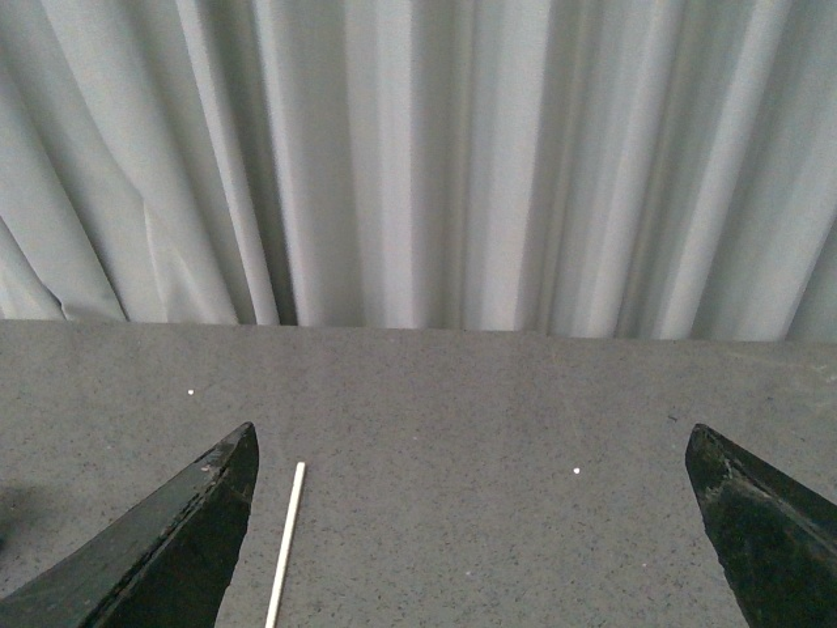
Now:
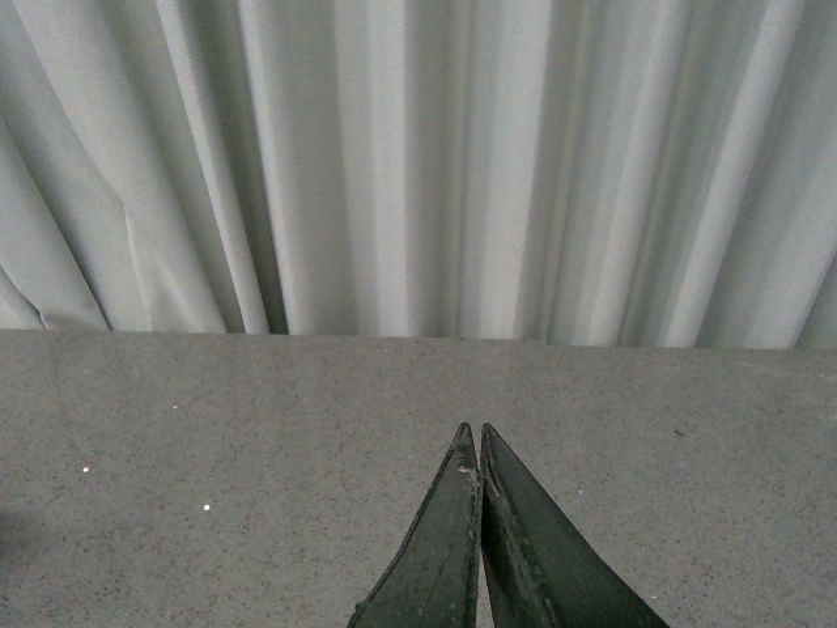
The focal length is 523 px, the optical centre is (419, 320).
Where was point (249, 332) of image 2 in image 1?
[260, 324]
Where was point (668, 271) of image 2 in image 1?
[664, 265]
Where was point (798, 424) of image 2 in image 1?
[786, 410]
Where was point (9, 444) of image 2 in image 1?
[36, 424]
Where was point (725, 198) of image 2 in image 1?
[716, 194]
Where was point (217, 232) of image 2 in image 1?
[231, 227]
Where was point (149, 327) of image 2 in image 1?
[165, 318]
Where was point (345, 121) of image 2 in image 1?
[354, 120]
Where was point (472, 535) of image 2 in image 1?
on the gripper
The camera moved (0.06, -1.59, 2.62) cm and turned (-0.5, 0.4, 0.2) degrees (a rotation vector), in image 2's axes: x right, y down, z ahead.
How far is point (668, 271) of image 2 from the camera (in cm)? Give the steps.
Same point in image 1: (664, 265)
Lens distortion: small
With the camera's turn undone = (664, 265) rotated by (0.5, -0.4, -0.2) degrees = (660, 260)
Parallax in y = 260 - 271 = -11 px
Pixels from centre = 260 - 320 = -60 px
Depth = (focal length · move down - pixels from centre · move ahead) / parallax = (523 · (-1.59) - (-60) · 2.62) / (-11) = (-831.57 - (-157.2)) / (-11) = -674.37 / (-11) = 61.3 cm
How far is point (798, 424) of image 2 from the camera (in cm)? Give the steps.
Same point in image 1: (786, 410)
Lens distortion: small
With the camera's turn undone = (786, 410) rotated by (0.5, -0.4, -0.2) degrees = (780, 404)
Parallax in y = 404 - 424 = -20 px
Pixels from centre = 404 - 320 = 84 px
Depth = (focal length · move down - pixels from centre · move ahead) / parallax = (523 · (-1.59) - 84 · 2.62) / (-20) = (-831.57 - 220.08) / (-20) = -1051.65 / (-20) = 52.6 cm
